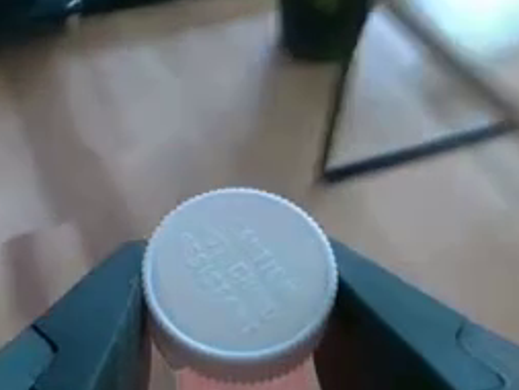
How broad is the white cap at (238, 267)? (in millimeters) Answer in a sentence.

In reality, the white cap at (238, 267) is 25 mm wide.

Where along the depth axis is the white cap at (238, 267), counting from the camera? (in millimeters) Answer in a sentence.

In this image, the depth of the white cap at (238, 267) is roughly 90 mm.

